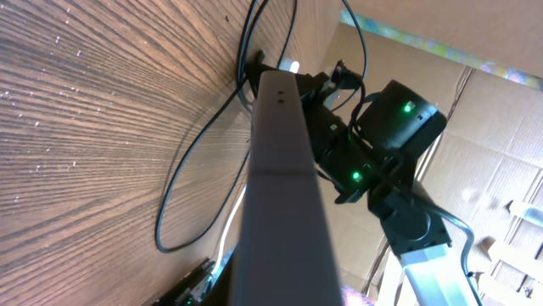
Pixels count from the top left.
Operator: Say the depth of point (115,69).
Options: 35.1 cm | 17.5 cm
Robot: 17.5 cm
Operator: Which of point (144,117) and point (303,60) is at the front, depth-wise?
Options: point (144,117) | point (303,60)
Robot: point (144,117)
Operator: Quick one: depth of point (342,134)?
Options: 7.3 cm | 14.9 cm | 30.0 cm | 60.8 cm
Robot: 30.0 cm
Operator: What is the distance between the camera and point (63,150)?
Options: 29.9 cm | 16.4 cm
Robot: 16.4 cm
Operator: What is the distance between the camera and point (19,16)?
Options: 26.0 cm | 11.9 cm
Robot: 11.9 cm
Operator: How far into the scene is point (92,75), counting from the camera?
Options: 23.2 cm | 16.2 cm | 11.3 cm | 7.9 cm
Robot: 16.2 cm
